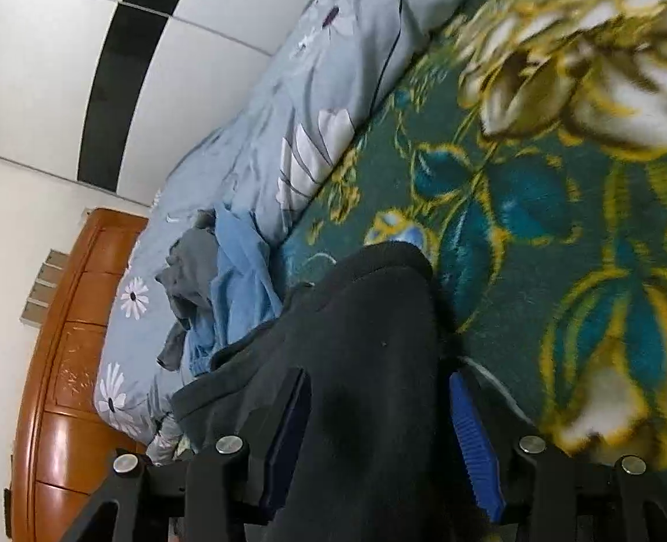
Where in the image do you see the pale blue floral duvet, and how far from the camera (in cm)?
(332, 78), 28.5 centimetres
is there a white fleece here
no
How distant is the point at (114, 227) from the point at (161, 125)?
53.7 centimetres
